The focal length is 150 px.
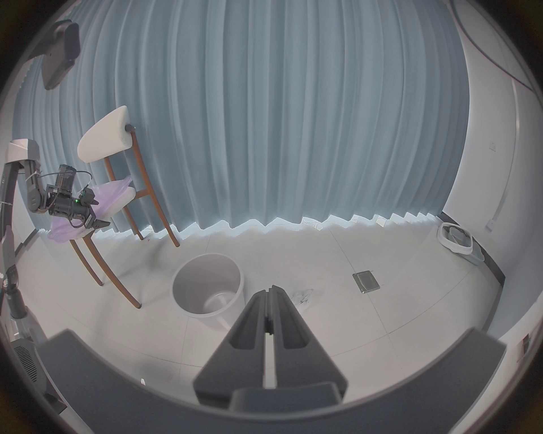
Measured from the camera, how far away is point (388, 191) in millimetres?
869

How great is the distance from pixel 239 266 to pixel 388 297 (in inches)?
26.87

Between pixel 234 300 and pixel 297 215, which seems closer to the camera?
pixel 234 300

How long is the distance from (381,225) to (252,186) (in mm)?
1002

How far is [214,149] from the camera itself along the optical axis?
72.0 cm

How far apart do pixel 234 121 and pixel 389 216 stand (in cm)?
125.0

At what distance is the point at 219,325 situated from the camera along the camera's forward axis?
1.240ft

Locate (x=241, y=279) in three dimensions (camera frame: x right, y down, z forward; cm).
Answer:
(-8.5, 17.4, 39.4)

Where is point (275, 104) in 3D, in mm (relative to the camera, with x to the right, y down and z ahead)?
(18, -538, 596)

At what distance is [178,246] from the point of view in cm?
80.8

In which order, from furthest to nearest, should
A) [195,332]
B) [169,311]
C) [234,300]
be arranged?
[169,311] > [195,332] > [234,300]

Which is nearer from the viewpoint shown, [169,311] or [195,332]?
[195,332]

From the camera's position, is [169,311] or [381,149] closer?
[169,311]

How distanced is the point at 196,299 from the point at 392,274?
94.3 cm

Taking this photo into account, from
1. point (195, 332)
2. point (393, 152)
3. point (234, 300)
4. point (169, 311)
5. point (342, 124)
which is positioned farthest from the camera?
point (393, 152)

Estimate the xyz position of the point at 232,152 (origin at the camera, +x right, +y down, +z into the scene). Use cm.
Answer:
(-19.7, -32.9, 69.3)

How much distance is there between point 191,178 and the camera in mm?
708

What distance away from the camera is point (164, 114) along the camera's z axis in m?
0.552

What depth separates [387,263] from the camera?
26.68 inches

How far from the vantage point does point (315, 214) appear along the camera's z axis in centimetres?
95.8

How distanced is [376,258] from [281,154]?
0.806 meters

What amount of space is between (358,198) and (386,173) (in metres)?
0.257

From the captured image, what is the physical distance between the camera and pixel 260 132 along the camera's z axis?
65.7 centimetres
